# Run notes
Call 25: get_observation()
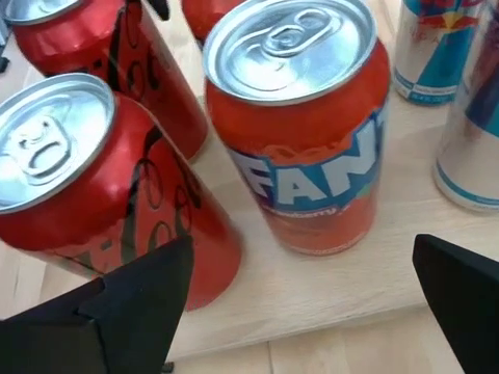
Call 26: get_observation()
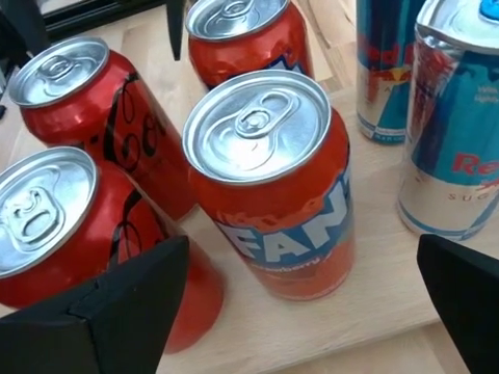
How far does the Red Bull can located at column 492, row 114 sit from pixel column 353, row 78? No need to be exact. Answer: 27 cm
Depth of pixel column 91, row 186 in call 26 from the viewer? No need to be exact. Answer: 13 cm
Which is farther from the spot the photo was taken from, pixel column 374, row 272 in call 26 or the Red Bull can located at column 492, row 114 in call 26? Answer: pixel column 374, row 272 in call 26
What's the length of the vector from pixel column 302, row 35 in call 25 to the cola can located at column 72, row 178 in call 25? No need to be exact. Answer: 8 cm
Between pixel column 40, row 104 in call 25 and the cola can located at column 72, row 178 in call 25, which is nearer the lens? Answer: the cola can located at column 72, row 178 in call 25
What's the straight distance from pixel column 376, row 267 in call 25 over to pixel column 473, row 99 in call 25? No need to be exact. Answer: 10 cm
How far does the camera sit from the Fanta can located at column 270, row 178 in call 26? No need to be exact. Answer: 11 cm
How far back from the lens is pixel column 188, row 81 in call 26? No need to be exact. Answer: 44 cm
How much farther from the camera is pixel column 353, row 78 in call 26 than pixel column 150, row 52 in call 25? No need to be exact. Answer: 17 cm
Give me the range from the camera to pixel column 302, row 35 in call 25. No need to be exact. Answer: 11 cm
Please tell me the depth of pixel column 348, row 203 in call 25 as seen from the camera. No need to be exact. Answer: 14 cm
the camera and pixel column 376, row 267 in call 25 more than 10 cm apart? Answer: yes
